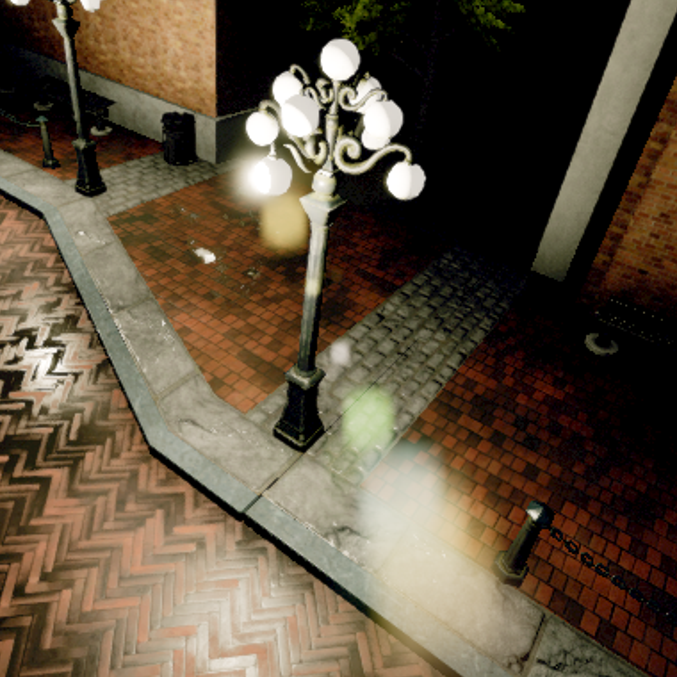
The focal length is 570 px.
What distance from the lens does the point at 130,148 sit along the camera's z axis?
11.1 metres

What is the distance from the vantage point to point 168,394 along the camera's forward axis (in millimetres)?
6058

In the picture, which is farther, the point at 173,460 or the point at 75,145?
the point at 75,145

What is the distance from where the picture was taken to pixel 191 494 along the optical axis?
17.5ft

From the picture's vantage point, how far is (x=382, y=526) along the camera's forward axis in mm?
5149

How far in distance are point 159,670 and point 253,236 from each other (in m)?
6.24

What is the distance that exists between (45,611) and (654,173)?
777 centimetres

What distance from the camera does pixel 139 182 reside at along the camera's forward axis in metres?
9.91

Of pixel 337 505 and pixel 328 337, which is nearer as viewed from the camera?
pixel 337 505

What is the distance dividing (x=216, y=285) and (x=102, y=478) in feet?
10.5

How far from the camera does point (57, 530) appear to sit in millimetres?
4886

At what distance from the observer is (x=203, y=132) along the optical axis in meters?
10.7

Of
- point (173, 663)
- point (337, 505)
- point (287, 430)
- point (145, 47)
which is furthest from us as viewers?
point (145, 47)

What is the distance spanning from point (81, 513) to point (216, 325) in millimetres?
2786

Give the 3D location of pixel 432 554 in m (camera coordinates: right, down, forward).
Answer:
(0.79, 1.85, 5.00)

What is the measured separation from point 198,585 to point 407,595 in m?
1.68

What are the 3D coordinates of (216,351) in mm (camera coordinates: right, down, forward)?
(-1451, 148, 6711)

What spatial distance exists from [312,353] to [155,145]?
27.0ft

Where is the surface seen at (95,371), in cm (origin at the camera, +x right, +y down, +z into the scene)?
(-276, 36, 640)

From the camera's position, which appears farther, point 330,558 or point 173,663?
point 330,558

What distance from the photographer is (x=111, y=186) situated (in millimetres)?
9679

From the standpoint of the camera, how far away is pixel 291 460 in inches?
220

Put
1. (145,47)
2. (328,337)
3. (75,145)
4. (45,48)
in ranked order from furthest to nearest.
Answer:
(45,48), (145,47), (75,145), (328,337)
